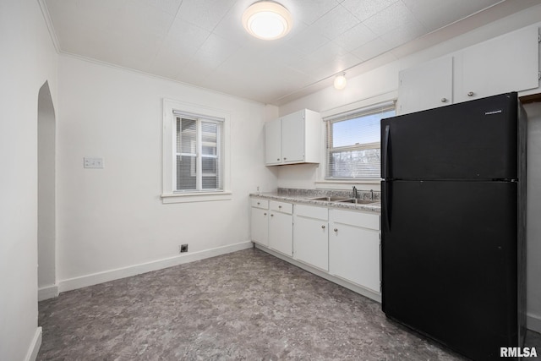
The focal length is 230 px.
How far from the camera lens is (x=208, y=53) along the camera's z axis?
243 centimetres

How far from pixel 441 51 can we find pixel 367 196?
1.67m

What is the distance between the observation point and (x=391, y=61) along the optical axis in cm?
262

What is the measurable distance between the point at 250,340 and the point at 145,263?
1.89 meters

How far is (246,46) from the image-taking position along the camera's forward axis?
2295mm

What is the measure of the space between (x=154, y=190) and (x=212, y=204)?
0.85 metres

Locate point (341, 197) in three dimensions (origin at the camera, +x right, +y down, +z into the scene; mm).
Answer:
(986, 236, 3148)

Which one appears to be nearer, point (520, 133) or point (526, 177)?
point (520, 133)

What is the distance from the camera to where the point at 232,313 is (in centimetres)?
204

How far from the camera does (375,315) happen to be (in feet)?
6.51

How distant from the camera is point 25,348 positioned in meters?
1.38

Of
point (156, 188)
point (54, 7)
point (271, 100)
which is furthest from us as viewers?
point (271, 100)

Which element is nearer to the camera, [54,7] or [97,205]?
[54,7]

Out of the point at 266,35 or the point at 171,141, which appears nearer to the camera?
the point at 266,35

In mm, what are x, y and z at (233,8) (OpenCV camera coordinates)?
(-290, -1355, 1780)

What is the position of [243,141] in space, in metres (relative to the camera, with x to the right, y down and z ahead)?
(-0.47, -0.66, 3.82)

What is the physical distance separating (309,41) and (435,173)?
1.65 metres

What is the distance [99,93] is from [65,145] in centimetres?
69

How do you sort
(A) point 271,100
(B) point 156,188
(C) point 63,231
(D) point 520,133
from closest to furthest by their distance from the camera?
(D) point 520,133 → (C) point 63,231 → (B) point 156,188 → (A) point 271,100

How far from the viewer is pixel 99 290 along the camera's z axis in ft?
8.01

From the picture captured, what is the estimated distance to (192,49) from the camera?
235 cm

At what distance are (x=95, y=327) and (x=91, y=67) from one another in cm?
264

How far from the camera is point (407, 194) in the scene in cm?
173
